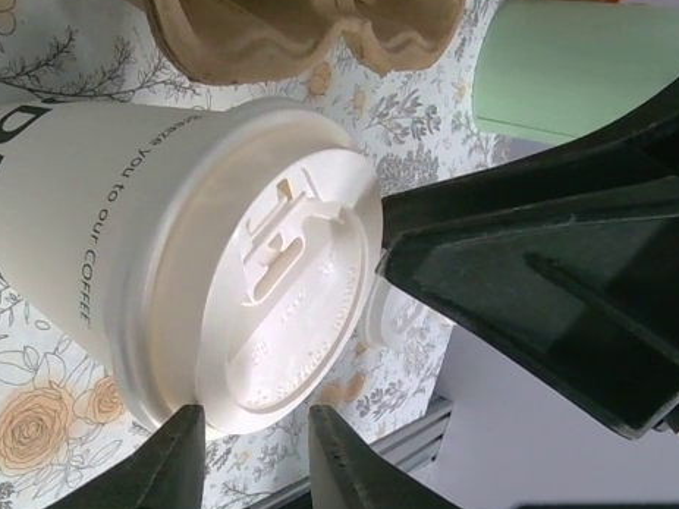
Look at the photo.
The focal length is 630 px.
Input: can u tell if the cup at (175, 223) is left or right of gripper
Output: Left.
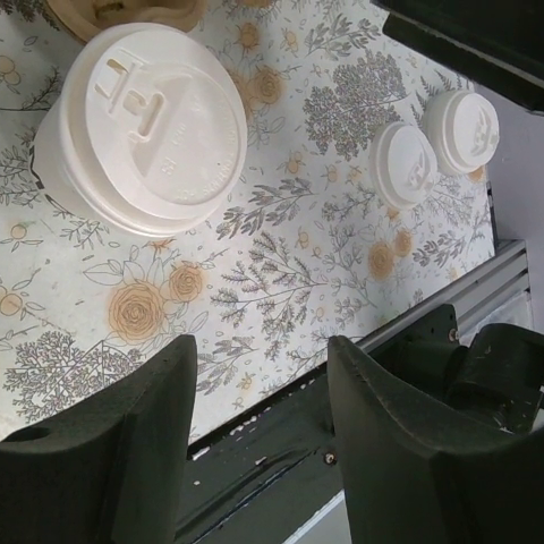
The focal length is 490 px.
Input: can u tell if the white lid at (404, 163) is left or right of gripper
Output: Right.
